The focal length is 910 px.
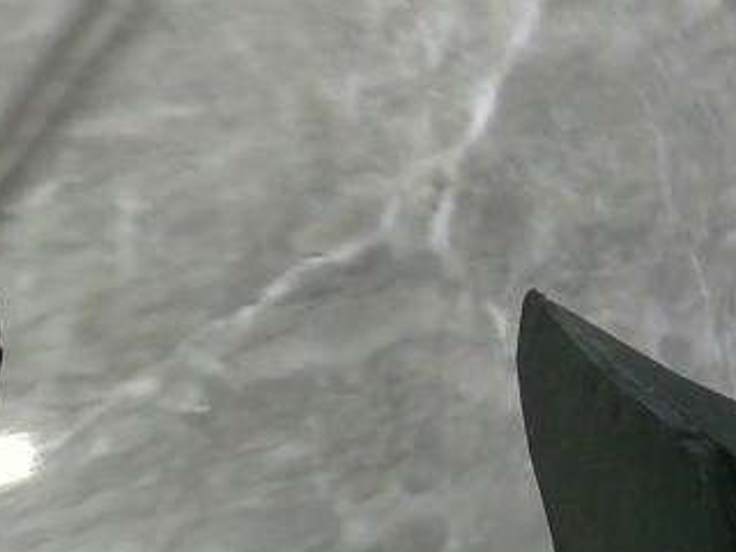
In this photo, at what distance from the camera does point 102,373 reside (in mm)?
254

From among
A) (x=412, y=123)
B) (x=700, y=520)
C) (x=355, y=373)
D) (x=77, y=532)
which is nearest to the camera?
(x=700, y=520)

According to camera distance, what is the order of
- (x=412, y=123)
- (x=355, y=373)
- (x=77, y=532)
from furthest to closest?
(x=412, y=123), (x=355, y=373), (x=77, y=532)

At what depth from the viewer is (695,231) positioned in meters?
0.287

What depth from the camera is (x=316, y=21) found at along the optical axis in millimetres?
291

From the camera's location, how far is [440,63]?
29.2 centimetres

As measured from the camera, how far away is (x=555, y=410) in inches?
5.21

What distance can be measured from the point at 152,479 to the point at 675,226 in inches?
6.81

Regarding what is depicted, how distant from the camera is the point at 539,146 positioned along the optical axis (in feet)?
0.946

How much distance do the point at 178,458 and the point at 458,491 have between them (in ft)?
0.256

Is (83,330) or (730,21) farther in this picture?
(730,21)

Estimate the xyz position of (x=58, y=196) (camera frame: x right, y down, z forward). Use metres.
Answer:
(-0.094, -0.024, 0.266)

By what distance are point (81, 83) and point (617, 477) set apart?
222 mm

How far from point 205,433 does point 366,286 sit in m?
0.063

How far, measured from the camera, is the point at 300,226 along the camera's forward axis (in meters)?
0.272

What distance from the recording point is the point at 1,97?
0.891 ft

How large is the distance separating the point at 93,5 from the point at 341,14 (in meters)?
0.081

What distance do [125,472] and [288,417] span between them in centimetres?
4.7

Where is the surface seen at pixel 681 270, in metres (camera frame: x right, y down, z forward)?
(0.094, -0.002, 0.283)

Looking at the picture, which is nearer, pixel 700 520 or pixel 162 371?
pixel 700 520

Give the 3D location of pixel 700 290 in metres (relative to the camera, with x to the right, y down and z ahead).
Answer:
(0.099, 0.004, 0.282)

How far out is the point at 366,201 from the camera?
0.277 m
